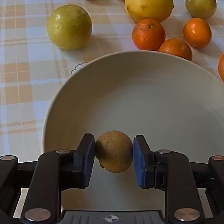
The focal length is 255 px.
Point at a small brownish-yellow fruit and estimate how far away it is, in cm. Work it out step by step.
Pixel: (114, 151)
Opposite edges: (114, 130), (114, 173)
Apparent size = 173 - 130 = 43 px
Physical size ≈ 2.5 cm
Distance = focal length × physical size / apparent size = 255 × 2.5 / 43 = 14.8 cm
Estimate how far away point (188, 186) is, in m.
0.074
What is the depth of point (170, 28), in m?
0.339
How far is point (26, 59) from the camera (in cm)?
24.8
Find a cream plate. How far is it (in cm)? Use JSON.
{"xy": [160, 98], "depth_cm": 24.4}
